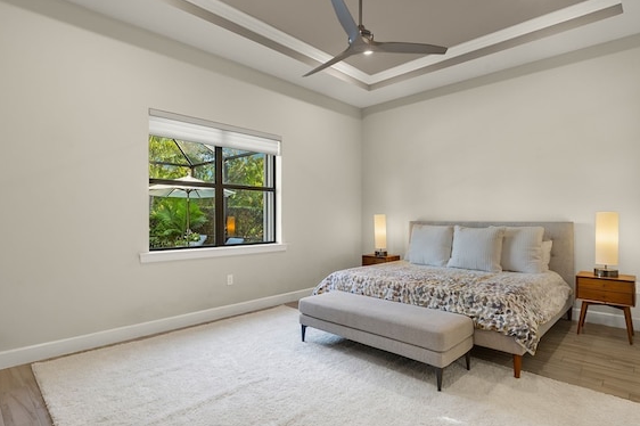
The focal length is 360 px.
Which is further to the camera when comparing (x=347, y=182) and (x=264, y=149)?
(x=347, y=182)

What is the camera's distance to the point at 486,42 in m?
4.10

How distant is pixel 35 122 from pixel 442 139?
179 inches

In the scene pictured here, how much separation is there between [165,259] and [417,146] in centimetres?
373

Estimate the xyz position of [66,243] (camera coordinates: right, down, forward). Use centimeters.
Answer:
(-215, 26, 298)

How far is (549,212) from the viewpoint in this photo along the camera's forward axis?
164 inches

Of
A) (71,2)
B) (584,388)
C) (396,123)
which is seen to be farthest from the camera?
(396,123)

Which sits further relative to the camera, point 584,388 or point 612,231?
point 612,231

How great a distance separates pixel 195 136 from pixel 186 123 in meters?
0.16

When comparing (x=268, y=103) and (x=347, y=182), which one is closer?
(x=268, y=103)

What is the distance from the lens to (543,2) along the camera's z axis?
3.42 m

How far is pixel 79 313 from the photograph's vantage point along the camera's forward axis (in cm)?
304

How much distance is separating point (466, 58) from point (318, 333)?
3.55 m

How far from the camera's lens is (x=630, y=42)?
3.70 metres

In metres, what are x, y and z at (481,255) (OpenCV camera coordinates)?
(1.72, 0.46, 3.85)

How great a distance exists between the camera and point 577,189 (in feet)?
13.1

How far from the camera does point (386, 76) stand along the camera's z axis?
5011 mm

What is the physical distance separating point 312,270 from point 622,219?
3.57 meters

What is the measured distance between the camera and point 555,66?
162 inches

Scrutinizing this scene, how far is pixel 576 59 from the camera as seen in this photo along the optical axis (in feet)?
13.1

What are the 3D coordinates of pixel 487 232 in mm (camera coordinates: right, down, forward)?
(1847, 222, 3978)

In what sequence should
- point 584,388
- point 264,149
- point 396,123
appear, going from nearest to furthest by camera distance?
point 584,388 < point 264,149 < point 396,123

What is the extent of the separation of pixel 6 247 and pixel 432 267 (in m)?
4.00
